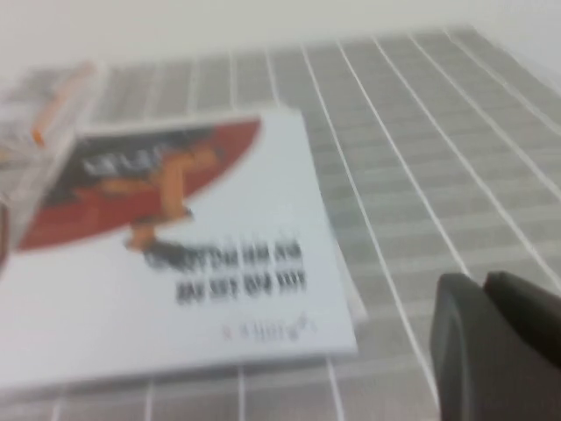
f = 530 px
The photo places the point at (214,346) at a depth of 27.8 centimetres.
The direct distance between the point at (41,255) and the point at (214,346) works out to 15.3 centimetres.
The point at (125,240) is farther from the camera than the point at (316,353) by 9.4 centimetres.
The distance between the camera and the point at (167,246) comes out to 35.4 centimetres.
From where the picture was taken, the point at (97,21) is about 72.1 centimetres away.
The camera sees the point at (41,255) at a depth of 35.7 centimetres.
